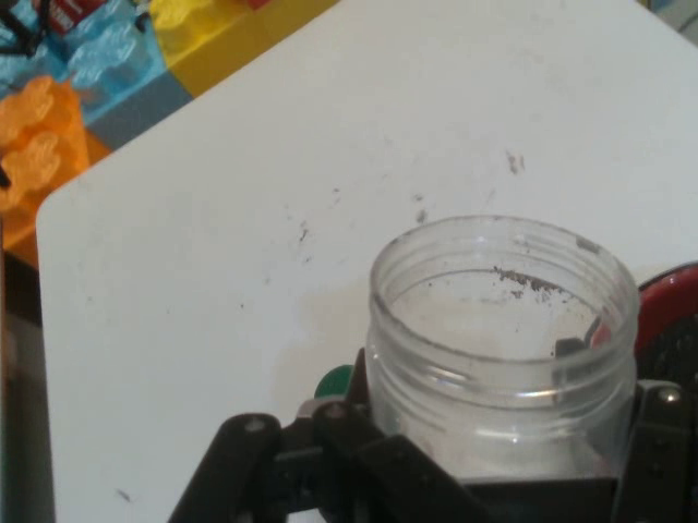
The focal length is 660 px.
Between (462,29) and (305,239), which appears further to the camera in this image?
(462,29)

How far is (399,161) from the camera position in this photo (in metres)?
0.539

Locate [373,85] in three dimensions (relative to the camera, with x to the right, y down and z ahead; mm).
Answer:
(19, -158, 598)

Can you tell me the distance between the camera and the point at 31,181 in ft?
2.751

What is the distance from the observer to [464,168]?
51.0 centimetres

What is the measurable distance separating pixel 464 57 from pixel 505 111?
0.079 meters

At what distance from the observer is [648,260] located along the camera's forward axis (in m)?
0.417

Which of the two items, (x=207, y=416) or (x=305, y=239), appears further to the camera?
(x=305, y=239)

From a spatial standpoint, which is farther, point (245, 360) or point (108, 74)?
point (108, 74)

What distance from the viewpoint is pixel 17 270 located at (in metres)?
0.976

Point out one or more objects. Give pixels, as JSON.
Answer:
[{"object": "jar", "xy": [501, 326]}]

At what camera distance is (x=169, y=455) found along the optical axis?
485 mm

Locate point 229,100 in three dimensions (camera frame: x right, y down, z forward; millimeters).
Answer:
(-124, -162, 670)

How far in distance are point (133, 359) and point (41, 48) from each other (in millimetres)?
675

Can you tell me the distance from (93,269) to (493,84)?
1.304 feet

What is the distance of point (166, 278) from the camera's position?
0.580 meters

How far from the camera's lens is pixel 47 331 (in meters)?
0.604

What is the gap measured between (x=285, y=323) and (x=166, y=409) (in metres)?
0.112
